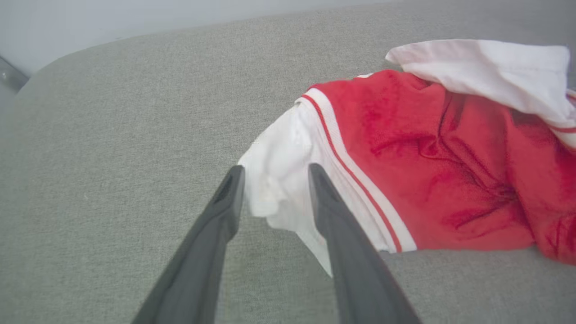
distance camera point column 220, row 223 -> 75 millimetres from the camera.
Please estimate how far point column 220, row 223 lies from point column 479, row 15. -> Around 437 millimetres, point to point.
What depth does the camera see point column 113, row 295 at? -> The camera is 155 millimetres from point column 113, row 295.
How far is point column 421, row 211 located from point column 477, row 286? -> The distance is about 65 millimetres.
